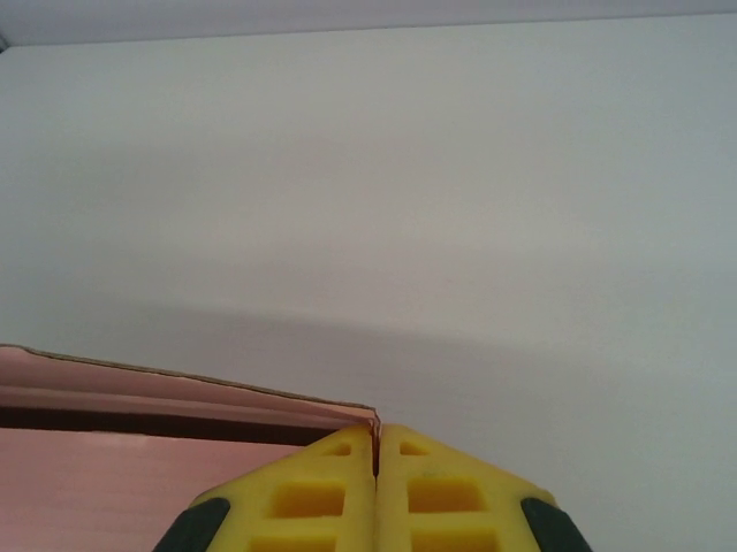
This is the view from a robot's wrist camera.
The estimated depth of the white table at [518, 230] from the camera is 11.0 inches.
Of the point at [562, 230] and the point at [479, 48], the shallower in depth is the point at [562, 230].
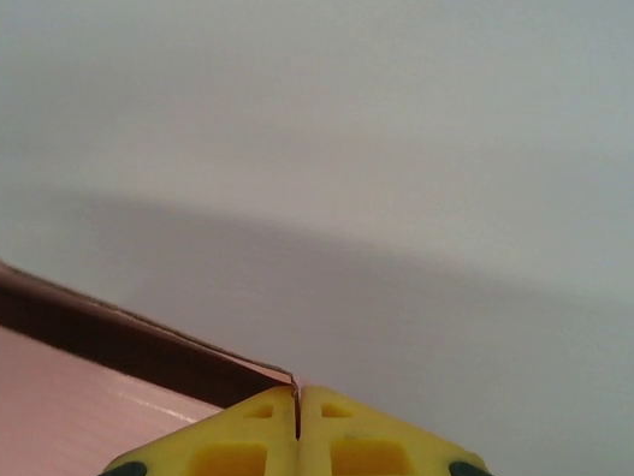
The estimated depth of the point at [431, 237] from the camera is 10.0 inches.
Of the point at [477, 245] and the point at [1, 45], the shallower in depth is the point at [477, 245].
